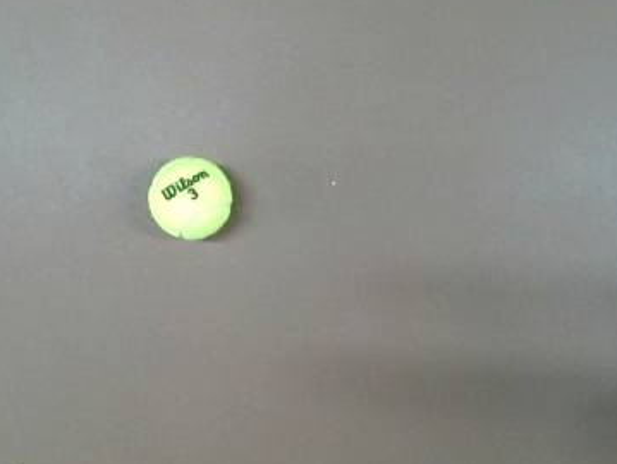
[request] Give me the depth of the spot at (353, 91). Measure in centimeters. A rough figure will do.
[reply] 59
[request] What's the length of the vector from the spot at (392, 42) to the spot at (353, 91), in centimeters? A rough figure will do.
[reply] 5
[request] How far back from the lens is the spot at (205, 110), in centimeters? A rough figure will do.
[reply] 58
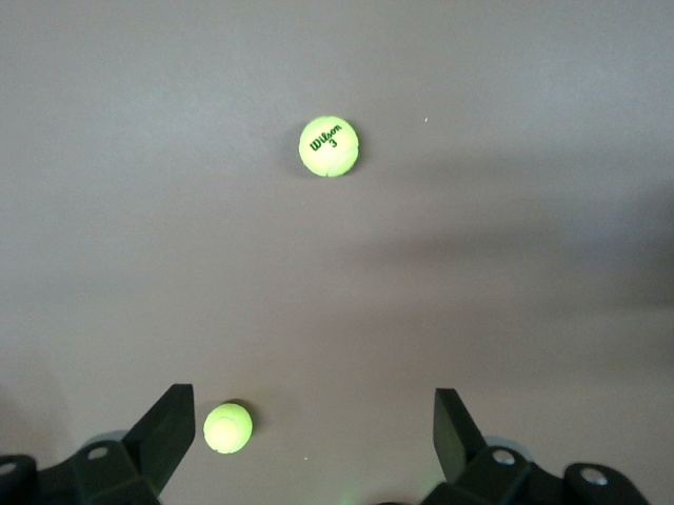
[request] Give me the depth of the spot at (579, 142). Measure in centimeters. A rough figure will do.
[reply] 50
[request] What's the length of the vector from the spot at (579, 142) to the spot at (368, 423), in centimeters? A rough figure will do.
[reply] 49
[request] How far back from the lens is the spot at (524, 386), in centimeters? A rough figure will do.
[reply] 60
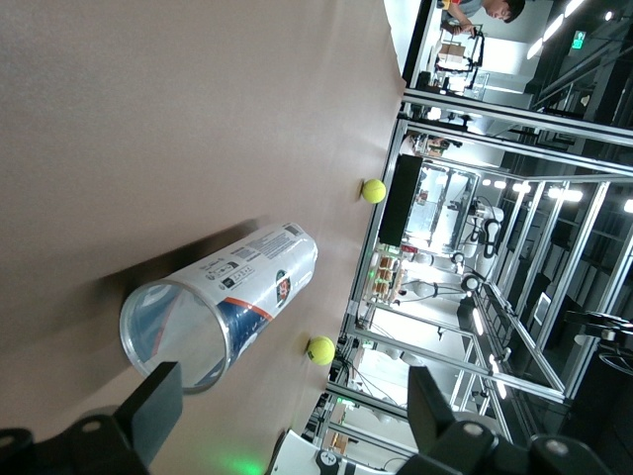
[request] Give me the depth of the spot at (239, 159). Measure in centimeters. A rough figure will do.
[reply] 33
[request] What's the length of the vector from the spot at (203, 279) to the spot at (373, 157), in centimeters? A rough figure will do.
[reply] 95
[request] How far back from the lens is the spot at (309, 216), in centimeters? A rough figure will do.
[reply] 60
